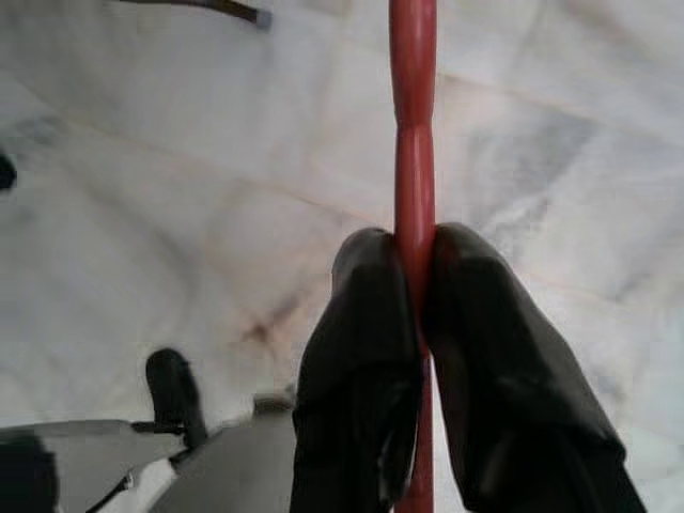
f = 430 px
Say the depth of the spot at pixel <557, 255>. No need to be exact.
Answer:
About 0.65 m.
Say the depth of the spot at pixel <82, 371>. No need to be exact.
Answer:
About 0.68 m.
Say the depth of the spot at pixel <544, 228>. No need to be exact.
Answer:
About 0.65 m.
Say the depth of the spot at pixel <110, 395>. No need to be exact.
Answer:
About 0.67 m.
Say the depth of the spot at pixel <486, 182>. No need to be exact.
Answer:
About 0.66 m.
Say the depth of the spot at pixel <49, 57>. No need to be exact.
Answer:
About 0.88 m.
